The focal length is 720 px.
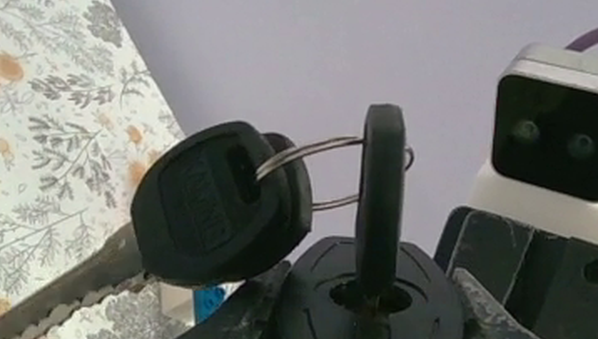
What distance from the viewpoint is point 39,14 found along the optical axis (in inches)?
28.82

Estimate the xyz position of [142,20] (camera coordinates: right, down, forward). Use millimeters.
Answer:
(-181, -174, 874)

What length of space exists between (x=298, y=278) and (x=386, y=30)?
675 mm

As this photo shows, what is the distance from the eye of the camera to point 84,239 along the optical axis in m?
0.628

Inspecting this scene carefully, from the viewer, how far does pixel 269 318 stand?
0.114 metres

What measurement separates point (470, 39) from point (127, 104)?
36.4 centimetres

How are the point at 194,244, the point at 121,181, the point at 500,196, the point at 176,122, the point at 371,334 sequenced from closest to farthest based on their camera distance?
the point at 371,334
the point at 194,244
the point at 500,196
the point at 121,181
the point at 176,122

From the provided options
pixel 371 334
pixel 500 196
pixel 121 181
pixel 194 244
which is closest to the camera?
pixel 371 334

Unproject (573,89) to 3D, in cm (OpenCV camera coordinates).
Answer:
(8.4, -2.4, 21.2)

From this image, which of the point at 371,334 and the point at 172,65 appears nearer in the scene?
the point at 371,334

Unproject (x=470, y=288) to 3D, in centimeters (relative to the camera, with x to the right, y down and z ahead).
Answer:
(3.0, 2.1, 12.4)

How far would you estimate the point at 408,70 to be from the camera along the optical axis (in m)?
0.768

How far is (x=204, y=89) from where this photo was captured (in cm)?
85.9

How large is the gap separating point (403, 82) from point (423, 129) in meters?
0.055

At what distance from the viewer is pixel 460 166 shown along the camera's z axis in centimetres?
76.2

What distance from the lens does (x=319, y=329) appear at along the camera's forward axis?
0.111 meters

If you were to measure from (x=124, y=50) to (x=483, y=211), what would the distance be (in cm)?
66.5

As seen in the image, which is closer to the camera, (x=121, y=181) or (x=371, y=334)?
(x=371, y=334)

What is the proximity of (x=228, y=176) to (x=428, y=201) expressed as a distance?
0.666 meters

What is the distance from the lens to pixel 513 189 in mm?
237

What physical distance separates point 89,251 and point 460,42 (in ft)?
1.367

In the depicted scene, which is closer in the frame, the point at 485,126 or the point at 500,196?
the point at 500,196

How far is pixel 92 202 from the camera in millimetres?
658
